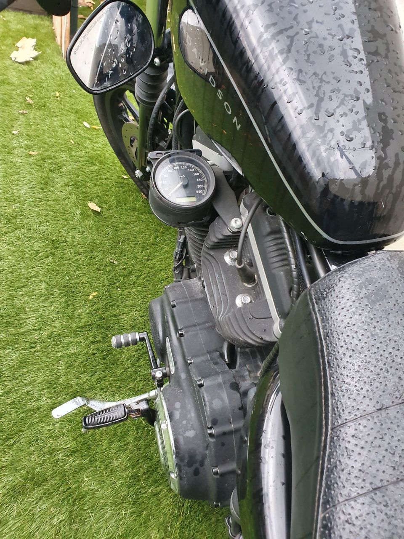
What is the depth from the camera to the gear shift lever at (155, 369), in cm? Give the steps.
Opposite edges: (112, 337), (163, 384)
Physical span across the view ≈ 15.5 cm
Span in pixels = √((163 - 112)² + (384 - 337)²) = 69 px
Focal length ≈ 400 px
Distance = focal length × physical span / span in pixels = 400 × 15.5 / 69 = 89.9 cm
